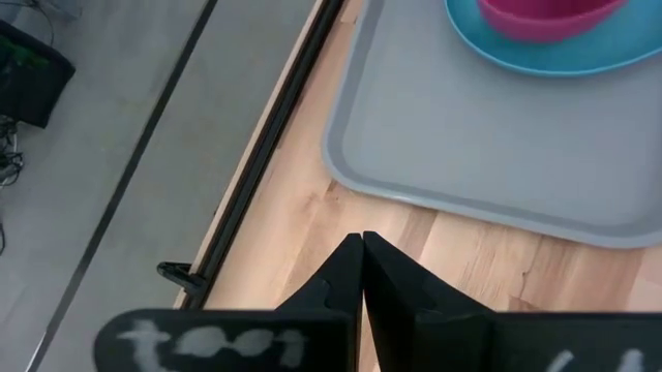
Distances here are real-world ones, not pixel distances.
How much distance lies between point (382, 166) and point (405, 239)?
0.289ft

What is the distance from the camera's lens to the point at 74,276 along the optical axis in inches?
69.06

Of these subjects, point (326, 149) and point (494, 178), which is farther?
point (326, 149)

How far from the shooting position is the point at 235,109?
1653mm

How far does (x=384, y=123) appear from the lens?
406 millimetres

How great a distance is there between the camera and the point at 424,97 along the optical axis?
396 mm

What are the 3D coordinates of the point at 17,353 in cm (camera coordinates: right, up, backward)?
(-166.7, -86.7, -175.4)

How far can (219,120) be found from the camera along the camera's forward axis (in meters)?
1.669

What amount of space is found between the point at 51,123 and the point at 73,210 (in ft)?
2.466

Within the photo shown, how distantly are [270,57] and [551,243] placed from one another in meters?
1.611

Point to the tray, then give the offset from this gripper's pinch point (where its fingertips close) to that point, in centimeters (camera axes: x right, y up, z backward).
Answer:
(467, 145), offset (13.6, 6.8, -25.6)

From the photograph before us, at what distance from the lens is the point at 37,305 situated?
70.67 inches

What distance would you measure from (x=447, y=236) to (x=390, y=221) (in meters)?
0.062

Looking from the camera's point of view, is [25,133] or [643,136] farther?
[25,133]

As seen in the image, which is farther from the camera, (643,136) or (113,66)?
(113,66)

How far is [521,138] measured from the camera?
34.8 cm

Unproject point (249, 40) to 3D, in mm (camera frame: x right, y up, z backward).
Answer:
(-440, 784, -1756)

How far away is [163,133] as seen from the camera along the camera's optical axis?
1.794 meters
